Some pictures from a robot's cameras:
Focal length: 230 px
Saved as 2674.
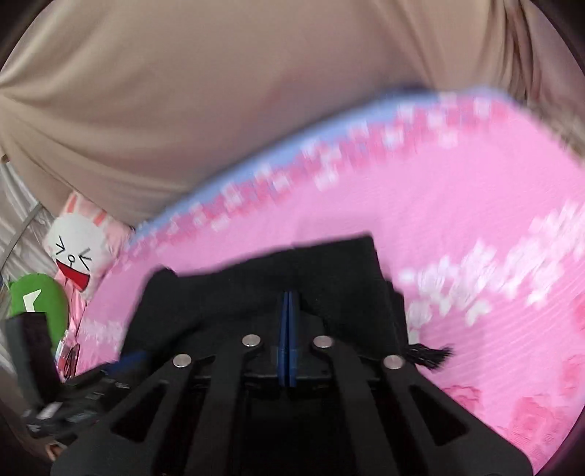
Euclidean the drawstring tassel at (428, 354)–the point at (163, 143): 21.2 inches
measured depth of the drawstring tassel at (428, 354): 4.4 inches
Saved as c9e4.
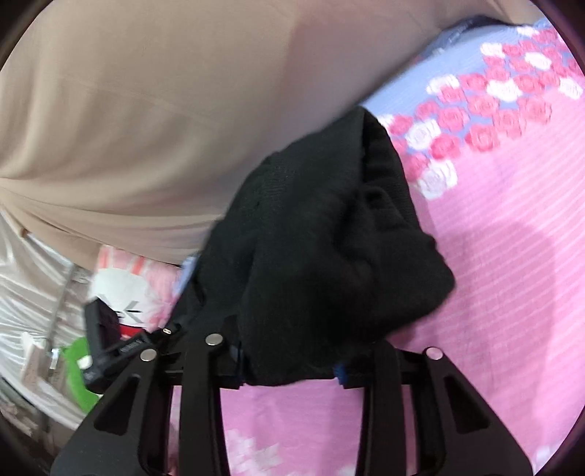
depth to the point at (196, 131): 9.8 inches
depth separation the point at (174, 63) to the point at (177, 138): 3.6 inches
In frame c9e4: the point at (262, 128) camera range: 10.6 inches
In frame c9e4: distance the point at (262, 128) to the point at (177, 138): 4.6 inches
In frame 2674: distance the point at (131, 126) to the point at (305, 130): 15.0 inches
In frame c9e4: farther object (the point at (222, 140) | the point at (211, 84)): the point at (222, 140)
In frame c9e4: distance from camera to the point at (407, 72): 8.4 inches
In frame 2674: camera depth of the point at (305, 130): 17.3 inches
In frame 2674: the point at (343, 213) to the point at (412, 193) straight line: 3.2 inches
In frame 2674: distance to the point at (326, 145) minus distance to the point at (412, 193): 6.1 inches
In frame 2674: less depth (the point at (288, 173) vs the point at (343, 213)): the point at (343, 213)
